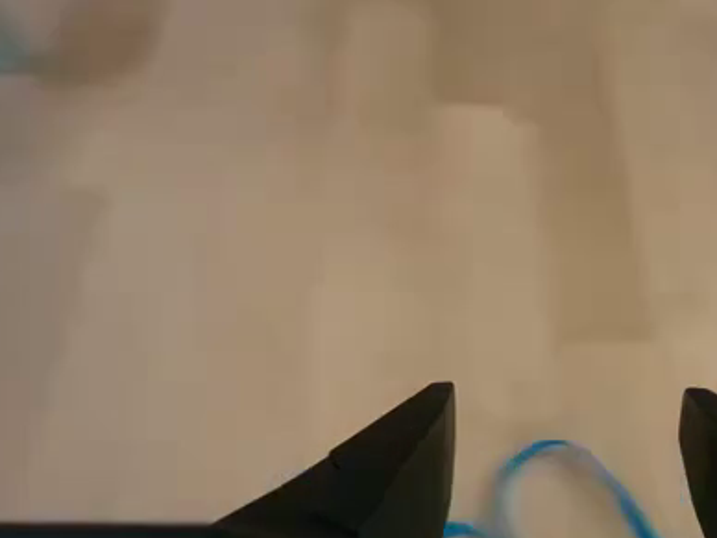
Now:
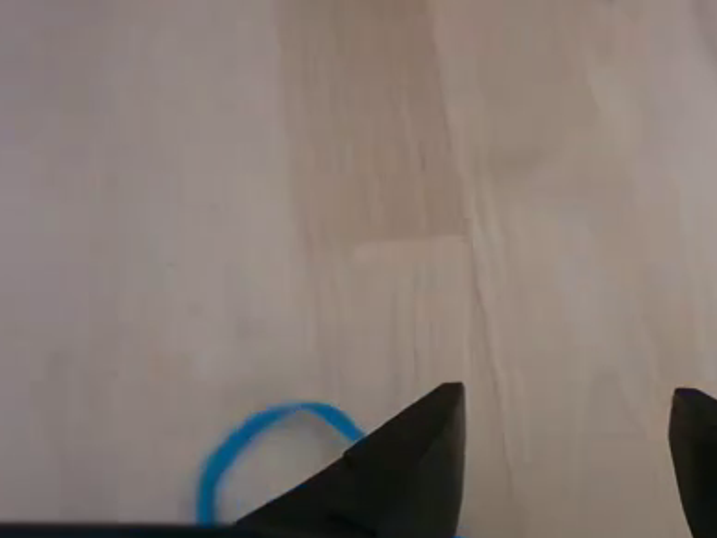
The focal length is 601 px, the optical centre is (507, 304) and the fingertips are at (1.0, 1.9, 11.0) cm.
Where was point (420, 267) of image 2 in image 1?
[627, 359]
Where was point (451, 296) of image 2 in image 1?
[648, 381]
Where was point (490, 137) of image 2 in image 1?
[670, 279]
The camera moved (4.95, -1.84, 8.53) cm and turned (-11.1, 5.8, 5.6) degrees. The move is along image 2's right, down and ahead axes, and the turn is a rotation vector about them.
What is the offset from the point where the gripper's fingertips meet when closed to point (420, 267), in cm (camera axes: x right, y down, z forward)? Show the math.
In image 1: (627, 359)
Lens distortion: small
Without the rotation = (627, 359) rotated by (11.1, -5.8, -5.6) degrees = (564, 233)
Shift in x = 564 − 420 = 144 px
Pixels from centre = 564 − 507 = 57 px
Depth = (focal length × move right − pixels from centre × move ahead) ÷ shift = (601 × 4.95 − 57 × 8.53) ÷ 144 = (2974.95 − 486.21) ÷ 144 = 2488.74 ÷ 144 = 17.3 cm
Right of the camera = (x − centre x) × depth ÷ focal length = (420 − 507) × 17.3 ÷ 601 = -2.5 cm
Down from the camera = (y − centre y) × depth ÷ focal length = (267 − 304) × 17.3 ÷ 601 = -1.1 cm
Offset = (right, down, depth) − fingertips = (-2.5, -1.1, 17.3) − (1.0, 1.9, 11.0) = (-3.5, -3.0, 6.3) cm
Would closing now pinch that exact spot? no
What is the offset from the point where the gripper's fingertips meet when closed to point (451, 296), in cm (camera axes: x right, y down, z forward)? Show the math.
In image 1: (648, 381)
Lens distortion: small
Without the rotation = (648, 381) rotated by (11.1, -5.8, -5.6) degrees = (586, 253)
Shift in x = 586 − 451 = 135 px
Pixels from centre = 586 − 507 = 79 px
Depth = (focal length × move right − pixels from centre × move ahead) ÷ shift = (601 × 4.95 − 79 × 8.53) ÷ 135 = (2974.95 − 673.87) ÷ 135 = 2301.08 ÷ 135 = 17.0 cm
Right of the camera = (x − centre x) × depth ÷ focal length = (451 − 507) × 17.0 ÷ 601 = -1.6 cm
Down from the camera = (y − centre y) × depth ÷ focal length = (296 − 304) × 17.0 ÷ 601 = -0.2 cm
Offset = (right, down, depth) − fingertips = (-1.6, -0.2, 17.0) − (1.0, 1.9, 11.0) = (-2.6, -2.1, 6.0) cm
Would closing now pinch that exact spot? no
